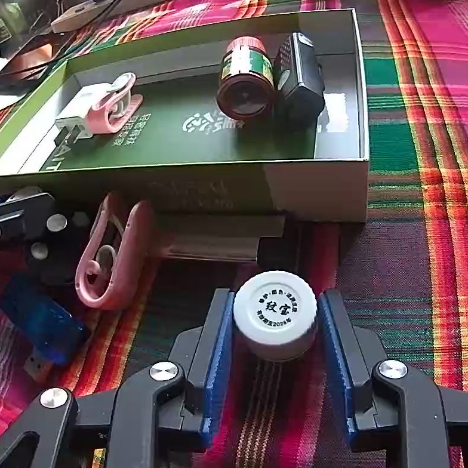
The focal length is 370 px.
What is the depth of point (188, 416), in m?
0.07
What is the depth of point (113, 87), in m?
0.23
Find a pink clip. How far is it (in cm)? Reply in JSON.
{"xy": [114, 256], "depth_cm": 13.7}
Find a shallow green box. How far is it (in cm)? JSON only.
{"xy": [216, 190], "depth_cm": 14.5}
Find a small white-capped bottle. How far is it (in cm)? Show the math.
Position in the image: (276, 316)
Edges: (275, 270), (275, 361)
Apparent size = 361 − 270 = 91 px
True size ≈ 3.0 cm
Depth = focal length × true size ÷ apparent size = 370 × 3.0 ÷ 91 = 12.2 cm
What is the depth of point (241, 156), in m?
0.19
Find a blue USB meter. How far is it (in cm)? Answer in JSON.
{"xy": [43, 325], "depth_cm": 12.9}
